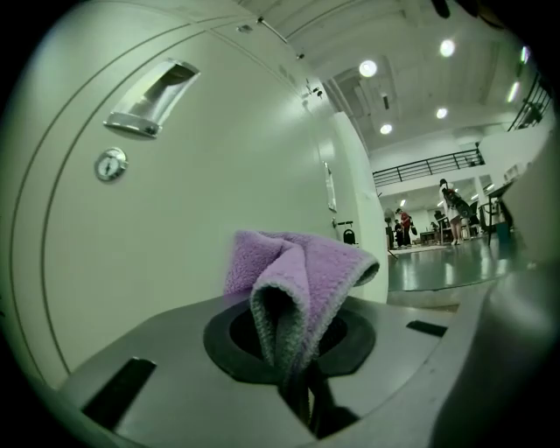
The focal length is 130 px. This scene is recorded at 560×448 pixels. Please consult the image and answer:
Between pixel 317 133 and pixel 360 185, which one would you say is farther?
pixel 360 185

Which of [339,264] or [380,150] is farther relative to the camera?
[380,150]

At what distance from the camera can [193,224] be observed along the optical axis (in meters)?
0.074

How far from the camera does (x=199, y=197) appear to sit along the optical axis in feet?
0.259

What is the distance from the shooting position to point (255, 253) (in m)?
0.107

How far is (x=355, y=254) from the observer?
0.213 ft

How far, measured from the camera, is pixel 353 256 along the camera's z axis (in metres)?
0.064

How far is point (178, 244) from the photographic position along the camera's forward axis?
6.6 cm

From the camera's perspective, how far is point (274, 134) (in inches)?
5.79

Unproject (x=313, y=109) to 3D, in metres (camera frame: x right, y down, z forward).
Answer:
(0.087, -0.314, 0.296)

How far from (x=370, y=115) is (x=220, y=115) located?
19.955 ft

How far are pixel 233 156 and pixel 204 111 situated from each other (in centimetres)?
4.9

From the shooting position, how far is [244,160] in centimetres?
11.0

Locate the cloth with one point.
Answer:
(297,262)

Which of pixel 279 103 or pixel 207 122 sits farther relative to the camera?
pixel 279 103

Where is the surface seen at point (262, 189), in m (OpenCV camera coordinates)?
(-0.019, -0.031, 0.121)

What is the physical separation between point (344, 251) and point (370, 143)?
23.082 ft

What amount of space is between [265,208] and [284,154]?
8.4cm
